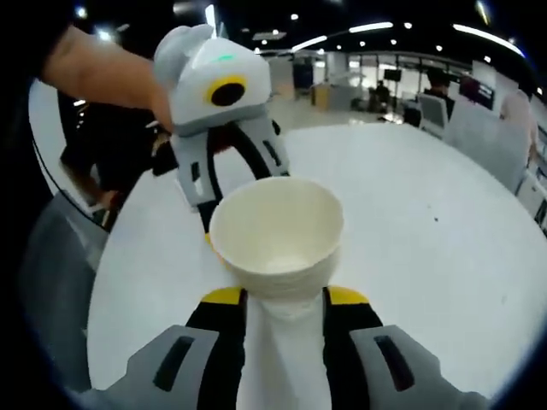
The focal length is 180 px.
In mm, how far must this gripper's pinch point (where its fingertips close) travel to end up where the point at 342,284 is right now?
69

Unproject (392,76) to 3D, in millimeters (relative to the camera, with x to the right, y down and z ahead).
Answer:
(2522, -2988, 2712)

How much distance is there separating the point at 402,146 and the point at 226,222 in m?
0.579

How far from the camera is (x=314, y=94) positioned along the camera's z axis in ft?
14.948

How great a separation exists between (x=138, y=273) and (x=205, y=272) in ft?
0.375

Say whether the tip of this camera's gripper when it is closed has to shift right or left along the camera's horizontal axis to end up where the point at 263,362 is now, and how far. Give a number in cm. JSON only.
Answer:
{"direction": "left", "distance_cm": 2.7}

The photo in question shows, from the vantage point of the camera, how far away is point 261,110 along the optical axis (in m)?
0.132

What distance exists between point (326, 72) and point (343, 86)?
1058 mm

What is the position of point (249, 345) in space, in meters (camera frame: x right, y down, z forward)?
(-0.029, 0.123, 0.125)

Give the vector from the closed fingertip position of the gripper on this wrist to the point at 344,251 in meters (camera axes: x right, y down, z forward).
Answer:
(0.062, -0.004, 0.072)

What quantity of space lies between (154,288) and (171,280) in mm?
29

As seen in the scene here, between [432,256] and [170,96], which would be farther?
[432,256]

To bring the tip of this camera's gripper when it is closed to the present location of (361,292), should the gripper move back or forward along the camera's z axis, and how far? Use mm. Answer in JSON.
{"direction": "forward", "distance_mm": 29}

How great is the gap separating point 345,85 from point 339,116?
3.884 feet

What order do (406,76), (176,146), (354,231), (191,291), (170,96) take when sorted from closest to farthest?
(170,96), (176,146), (191,291), (354,231), (406,76)

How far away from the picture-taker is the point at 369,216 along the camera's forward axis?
9.42 inches

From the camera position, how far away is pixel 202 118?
0.106m

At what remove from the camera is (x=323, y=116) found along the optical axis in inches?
158.49

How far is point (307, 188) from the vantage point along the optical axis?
4.49 inches

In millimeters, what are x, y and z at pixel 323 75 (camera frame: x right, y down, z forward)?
(1321, -4199, 4526)

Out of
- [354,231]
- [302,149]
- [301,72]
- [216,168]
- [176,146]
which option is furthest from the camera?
[301,72]

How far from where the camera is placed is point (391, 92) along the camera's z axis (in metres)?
3.672

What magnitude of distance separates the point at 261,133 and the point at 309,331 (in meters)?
0.180

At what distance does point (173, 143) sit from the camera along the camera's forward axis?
12.2 cm

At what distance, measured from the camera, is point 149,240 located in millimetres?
230

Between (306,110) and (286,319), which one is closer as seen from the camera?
(286,319)

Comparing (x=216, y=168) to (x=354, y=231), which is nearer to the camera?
(x=354, y=231)
